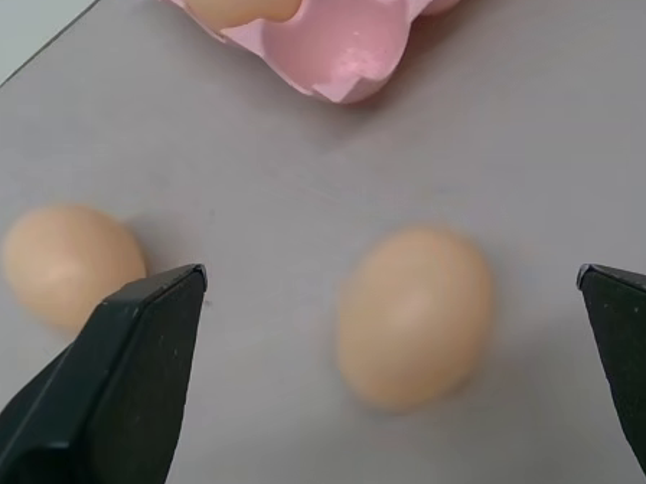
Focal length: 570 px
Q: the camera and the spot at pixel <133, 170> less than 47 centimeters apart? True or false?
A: True.
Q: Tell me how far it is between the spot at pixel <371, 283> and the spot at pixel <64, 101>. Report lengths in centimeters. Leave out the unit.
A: 18.5
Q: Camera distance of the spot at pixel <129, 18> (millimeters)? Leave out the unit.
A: 267
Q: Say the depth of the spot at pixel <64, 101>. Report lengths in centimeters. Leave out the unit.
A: 25.0
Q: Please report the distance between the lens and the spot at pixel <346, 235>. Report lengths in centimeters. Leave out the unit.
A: 18.1
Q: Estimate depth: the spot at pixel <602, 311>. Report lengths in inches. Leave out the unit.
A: 3.7
